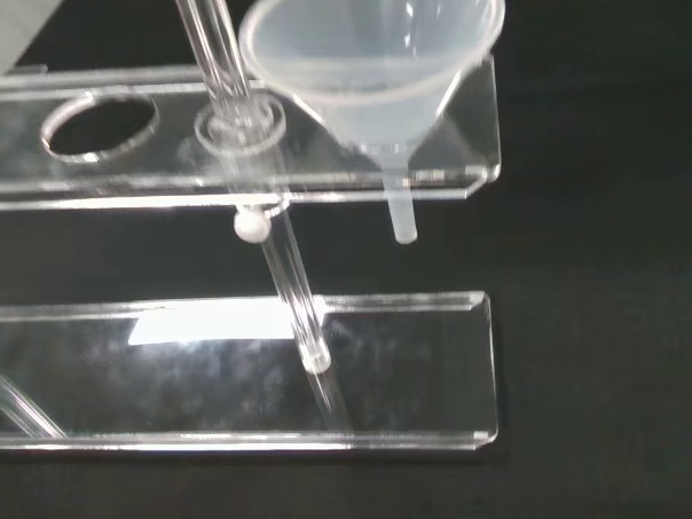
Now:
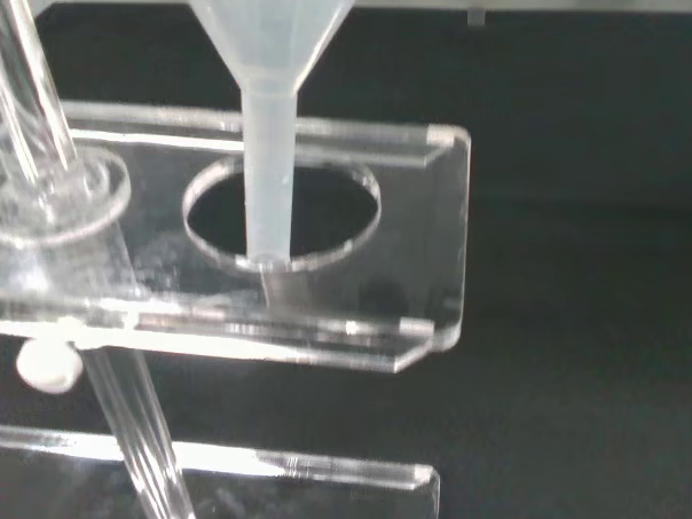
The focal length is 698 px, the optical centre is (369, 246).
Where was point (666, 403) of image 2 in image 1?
[656, 227]
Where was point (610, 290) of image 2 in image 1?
[609, 148]
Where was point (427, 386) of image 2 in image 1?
[472, 238]
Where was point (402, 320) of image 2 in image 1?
[467, 167]
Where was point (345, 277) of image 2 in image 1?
[428, 148]
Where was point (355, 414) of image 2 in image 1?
[420, 264]
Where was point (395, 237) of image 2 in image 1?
[454, 121]
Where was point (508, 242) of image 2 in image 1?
[523, 120]
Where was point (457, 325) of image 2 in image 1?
[498, 166]
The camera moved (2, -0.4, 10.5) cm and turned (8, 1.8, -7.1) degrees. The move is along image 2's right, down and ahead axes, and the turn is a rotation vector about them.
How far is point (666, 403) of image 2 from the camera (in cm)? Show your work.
Same point in image 1: (656, 227)
Lens distortion: small
Without the rotation = (656, 227) rotated by (-8, -1.8, 7.1) degrees = (627, 359)
Disparity in y = 359 − 403 = -44 px
Pixels from centre = 359 − 246 = 113 px
Depth = (focal length × move down − pixels from centre × move ahead) ÷ disparity = (698 × (-0.4) − 113 × 10.5) ÷ (-44) = (-279.2 − 1186.5) ÷ (-44) = -1465.7 ÷ (-44) = 33.3 cm
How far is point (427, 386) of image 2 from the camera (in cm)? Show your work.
Same point in image 1: (472, 238)
Lens distortion: small
Without the rotation = (472, 238) rotated by (-8, -1.8, 7.1) degrees = (445, 347)
Disparity in y = 347 − 386 = -39 px
Pixels from centre = 347 − 246 = 101 px
Depth = (focal length × move down − pixels from centre × move ahead) ÷ disparity = (698 × (-0.4) − 101 × 10.5) ÷ (-39) = (-279.2 − 1060.5) ÷ (-39) = -1339.7 ÷ (-39) = 34.4 cm
